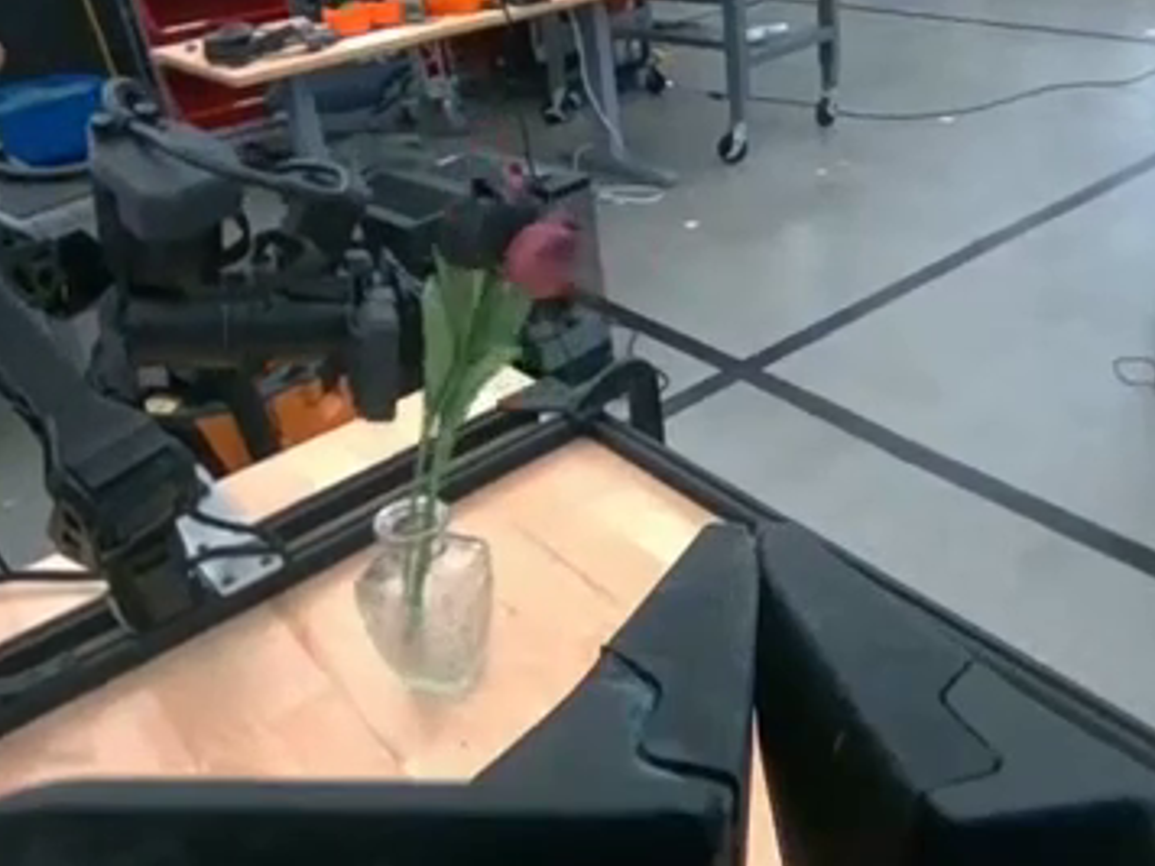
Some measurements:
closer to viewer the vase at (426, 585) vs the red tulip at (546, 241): The red tulip
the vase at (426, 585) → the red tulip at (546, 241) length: 24.5 cm
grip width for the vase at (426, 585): 8.2 cm
